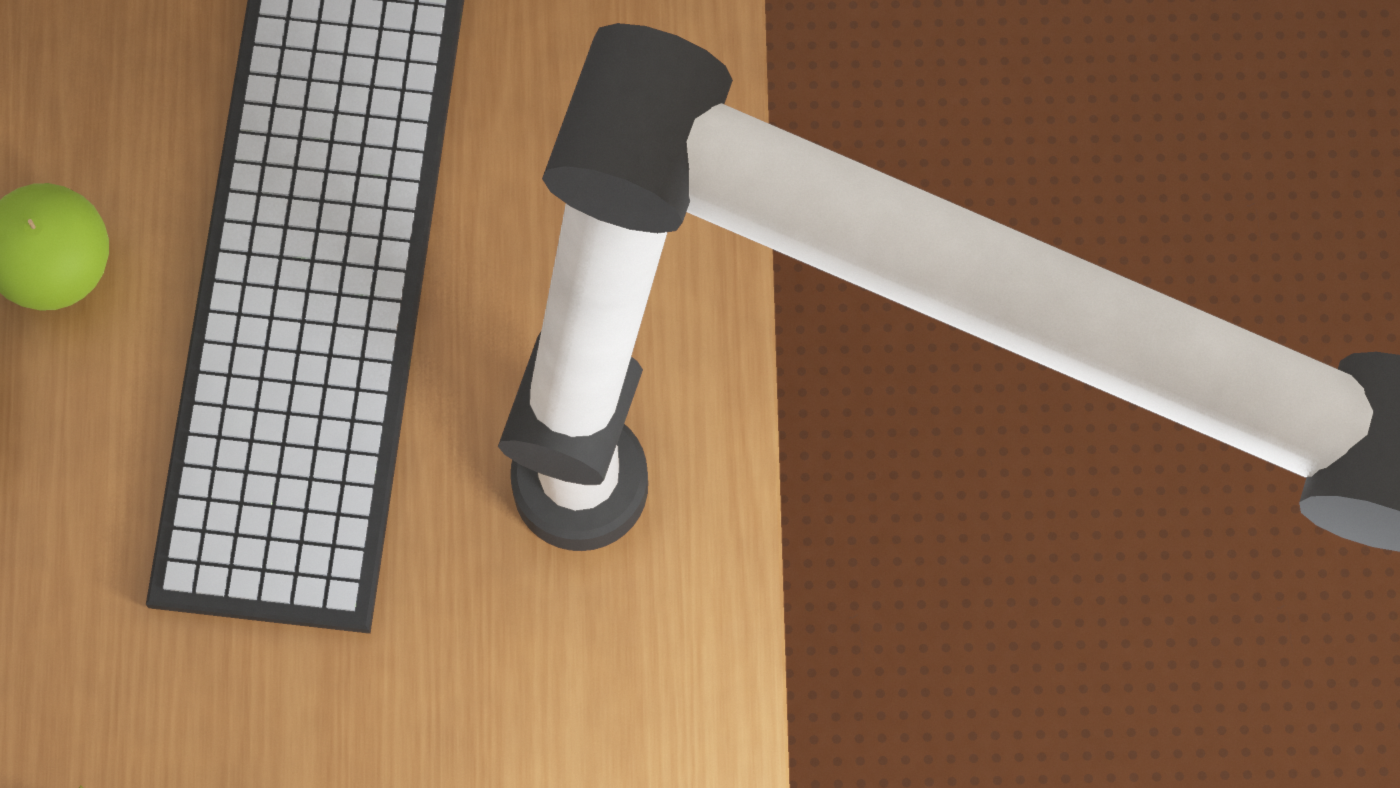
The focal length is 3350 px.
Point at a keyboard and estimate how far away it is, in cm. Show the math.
Pixel: (307, 313)
Opposite edges: (199, 288), (416, 320)
Size in the image = √((416 − 199)² + (320 − 288)²) = 219 px
Actual size ≈ 13.0 cm
Depth = focal length × actual size ÷ size in the image = 3350 × 13.0 ÷ 219 = 198.9 cm
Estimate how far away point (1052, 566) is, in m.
2.715
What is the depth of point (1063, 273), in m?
1.371
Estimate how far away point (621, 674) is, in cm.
193.0
